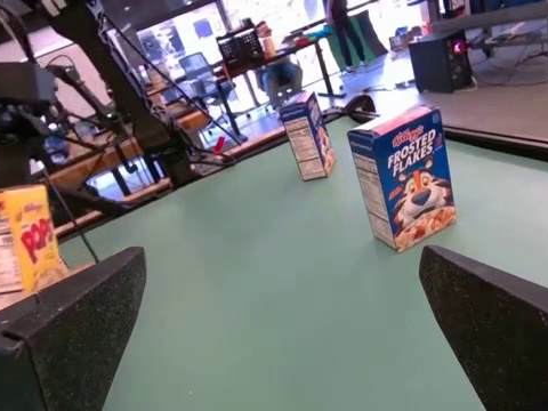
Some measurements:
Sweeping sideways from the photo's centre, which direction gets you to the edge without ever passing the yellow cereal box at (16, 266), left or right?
right

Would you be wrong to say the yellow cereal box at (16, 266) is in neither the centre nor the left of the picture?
yes

